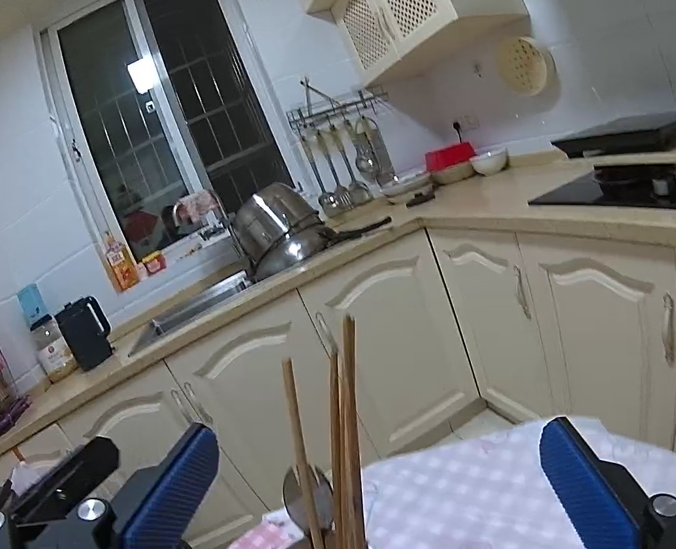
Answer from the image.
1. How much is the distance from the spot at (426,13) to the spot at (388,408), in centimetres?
Straight line: 129.8 cm.
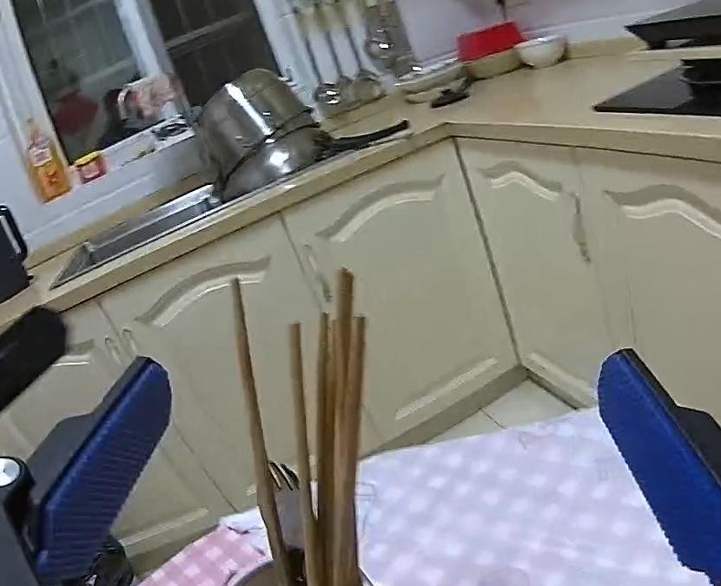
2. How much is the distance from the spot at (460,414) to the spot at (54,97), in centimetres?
Straight line: 154.8 cm.
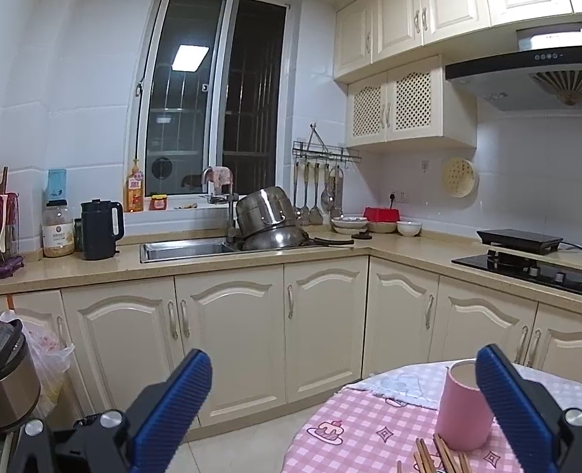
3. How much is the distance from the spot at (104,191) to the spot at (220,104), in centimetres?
Straight line: 79.1 cm.
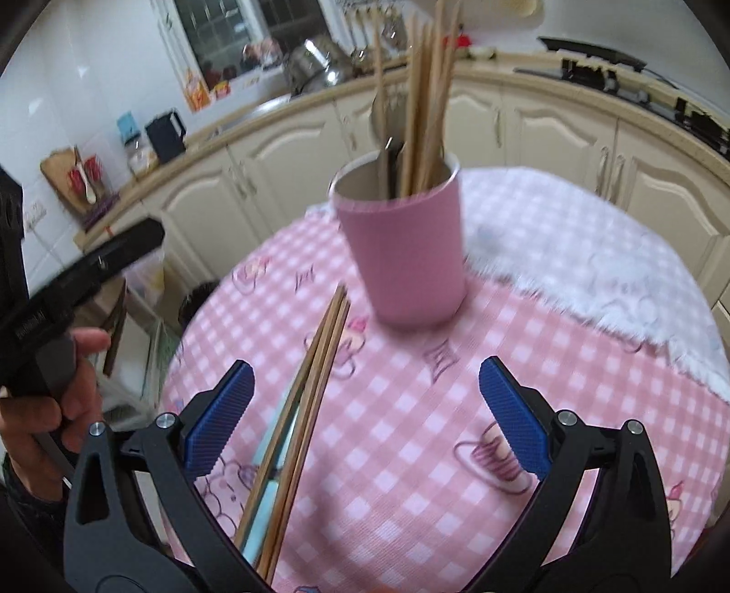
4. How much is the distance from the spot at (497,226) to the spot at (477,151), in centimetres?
Straight line: 87.2 cm.
